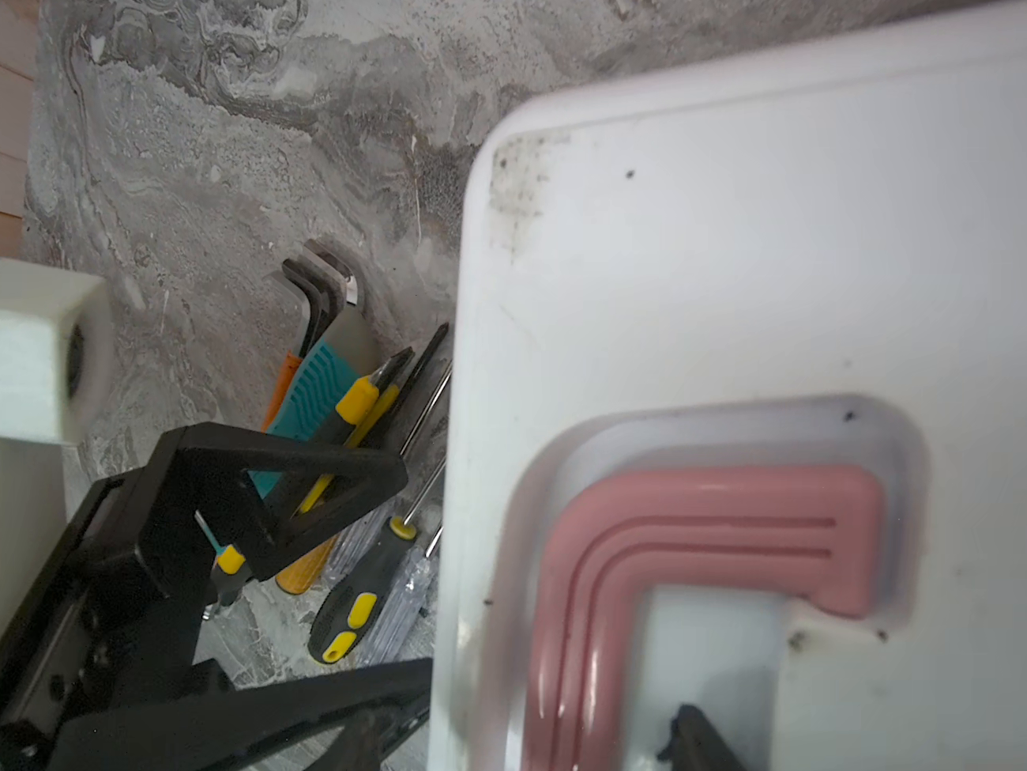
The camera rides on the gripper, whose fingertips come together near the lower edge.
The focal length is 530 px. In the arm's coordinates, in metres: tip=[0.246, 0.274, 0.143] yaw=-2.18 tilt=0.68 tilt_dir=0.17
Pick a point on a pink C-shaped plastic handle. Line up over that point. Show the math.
Pink C-shaped plastic handle: at (760, 527)
Going straight down, the gripper lands at: (517, 737)
Offset right in the image ~ 0.041 m
Offset up in the image ~ 0.038 m
Image right, in the arm's axes = (cos(yaw), sin(yaw)) = (cos(-2.18), sin(-2.18)) = (-0.572, -0.820)
Image up, in the arm's axes = (-sin(yaw), cos(yaw)) = (0.820, -0.572)
Move = offset right * image right + offset up * image up = 0.041 * (-0.572, -0.820) + 0.038 * (0.820, -0.572) = (0.008, -0.055) m
New position = tip + move = (0.246, 0.274) + (0.008, -0.055) = (0.254, 0.219) m
Length of the move = sqrt(0.008**2 + (-0.055)**2) = 0.056 m
Lined up before the move (within 0.02 m)? 0.056 >= 0.02, so no
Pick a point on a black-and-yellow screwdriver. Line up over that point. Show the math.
Black-and-yellow screwdriver: at (355, 602)
Going straight down, the gripper lands at: (517, 737)
Offset right in the image ~ -0.152 m
Offset up in the image ~ -0.027 m, after correcting for the viewing angle (in raw pixels, the point is above the landing spot)
Image right, in the arm's axes = (cos(yaw), sin(yaw)) = (cos(-2.18), sin(-2.18)) = (-0.572, -0.820)
Image up, in the arm's axes = (-sin(yaw), cos(yaw)) = (0.820, -0.572)
Move = offset right * image right + offset up * image up = -0.152 * (-0.572, -0.820) + (-0.027) * (0.820, -0.572) = (0.065, 0.140) m
New position = tip + move = (0.246, 0.274) + (0.065, 0.140) = (0.311, 0.414) m
Length of the move = sqrt(0.065**2 + 0.140**2) = 0.154 m
Lined up before the move (within 0.02 m)? 0.154 >= 0.02, so no
